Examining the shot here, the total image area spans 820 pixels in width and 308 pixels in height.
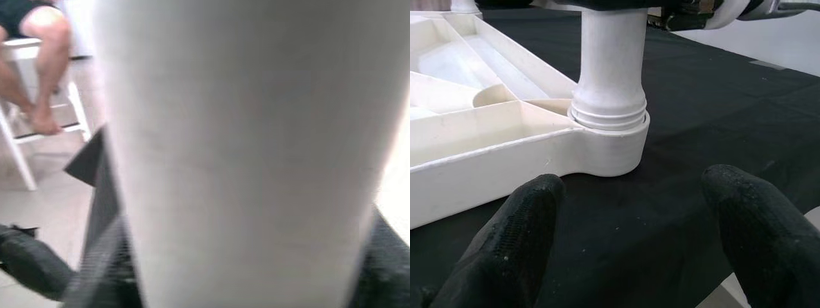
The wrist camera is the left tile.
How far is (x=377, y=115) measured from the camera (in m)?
0.050

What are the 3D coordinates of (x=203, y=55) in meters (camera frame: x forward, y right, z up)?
(0.048, 0.000, 0.016)

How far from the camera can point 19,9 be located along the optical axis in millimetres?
997

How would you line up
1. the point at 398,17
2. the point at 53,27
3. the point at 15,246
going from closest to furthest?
the point at 398,17 → the point at 15,246 → the point at 53,27

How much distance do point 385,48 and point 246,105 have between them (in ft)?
0.074

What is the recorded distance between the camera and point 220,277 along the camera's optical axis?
0.063m

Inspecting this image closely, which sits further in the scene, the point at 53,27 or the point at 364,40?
the point at 53,27

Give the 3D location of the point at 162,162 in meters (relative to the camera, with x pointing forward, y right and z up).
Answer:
(0.058, -0.008, -0.002)

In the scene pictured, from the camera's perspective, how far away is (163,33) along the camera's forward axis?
1.94 inches

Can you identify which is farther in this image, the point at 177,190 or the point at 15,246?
the point at 15,246

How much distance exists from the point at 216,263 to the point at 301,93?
0.037 meters

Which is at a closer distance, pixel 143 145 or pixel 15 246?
pixel 143 145

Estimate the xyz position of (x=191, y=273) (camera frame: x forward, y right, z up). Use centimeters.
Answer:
(6.5, -0.3, -2.5)

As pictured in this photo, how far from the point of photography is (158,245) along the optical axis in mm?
66

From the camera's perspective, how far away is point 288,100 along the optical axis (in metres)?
0.048

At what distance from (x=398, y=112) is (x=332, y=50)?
0.059 ft

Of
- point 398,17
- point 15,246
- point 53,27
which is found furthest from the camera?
point 53,27

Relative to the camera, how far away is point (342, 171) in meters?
0.053

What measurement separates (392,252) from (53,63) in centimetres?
118.9

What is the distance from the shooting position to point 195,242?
61 mm

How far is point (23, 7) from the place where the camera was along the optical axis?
3.281 ft

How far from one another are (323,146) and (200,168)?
0.021m

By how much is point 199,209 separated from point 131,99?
0.024m
